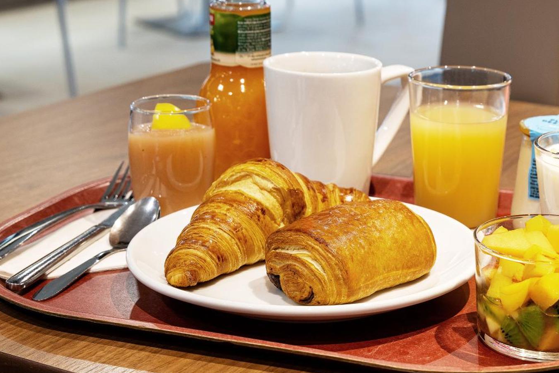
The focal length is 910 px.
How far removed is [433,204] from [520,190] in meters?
0.07

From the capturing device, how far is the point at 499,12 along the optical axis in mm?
1280

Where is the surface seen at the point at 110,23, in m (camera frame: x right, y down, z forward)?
(-0.84, -0.82, 4.58)

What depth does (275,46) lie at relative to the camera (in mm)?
3914

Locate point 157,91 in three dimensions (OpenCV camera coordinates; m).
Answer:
(-0.15, -0.12, 1.13)

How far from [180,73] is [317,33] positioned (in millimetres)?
3078

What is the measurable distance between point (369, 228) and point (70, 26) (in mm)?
4152

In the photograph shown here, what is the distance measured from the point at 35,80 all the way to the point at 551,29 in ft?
8.83

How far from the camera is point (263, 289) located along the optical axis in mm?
564

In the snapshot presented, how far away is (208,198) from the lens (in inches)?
24.4

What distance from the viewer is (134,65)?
380cm

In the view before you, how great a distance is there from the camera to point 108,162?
88cm

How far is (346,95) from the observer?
70 centimetres

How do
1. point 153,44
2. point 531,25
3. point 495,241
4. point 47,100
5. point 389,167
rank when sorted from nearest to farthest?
1. point 495,241
2. point 389,167
3. point 531,25
4. point 47,100
5. point 153,44

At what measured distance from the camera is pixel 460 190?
706 millimetres

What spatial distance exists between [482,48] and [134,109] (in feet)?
2.33

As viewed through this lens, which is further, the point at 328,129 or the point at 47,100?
the point at 47,100

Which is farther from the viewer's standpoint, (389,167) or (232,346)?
(389,167)

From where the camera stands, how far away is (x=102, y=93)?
114 cm

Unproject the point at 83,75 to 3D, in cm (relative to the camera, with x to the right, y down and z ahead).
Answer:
(-78, -44, 365)

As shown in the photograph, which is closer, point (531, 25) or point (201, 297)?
point (201, 297)

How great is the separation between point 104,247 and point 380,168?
31 cm

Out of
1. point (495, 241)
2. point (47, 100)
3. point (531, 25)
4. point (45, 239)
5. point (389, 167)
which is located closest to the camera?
point (495, 241)
